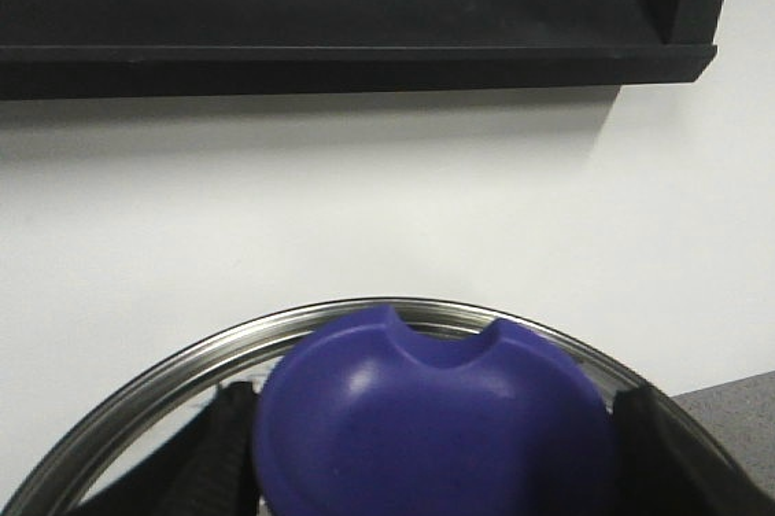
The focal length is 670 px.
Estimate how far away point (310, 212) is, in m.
0.41
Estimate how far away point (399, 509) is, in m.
0.11
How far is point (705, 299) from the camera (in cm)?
59.9
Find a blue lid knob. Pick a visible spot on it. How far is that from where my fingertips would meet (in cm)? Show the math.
Where the fingertips would meet: pixel (437, 434), depth ≈ 11.6 cm
Blue lid knob: pixel (431, 467), depth ≈ 11.6 cm
Ahead = object depth - fingertip depth = 11.6 - 11.6 = 0.0 cm
Right of the fingertips ≈ -0.1 cm
Down from the fingertips ≈ 0.6 cm
Total distance = √(ahead² + right² + down²) = √(0.0² + (-0.1)² + 0.6²) = 0.6 cm
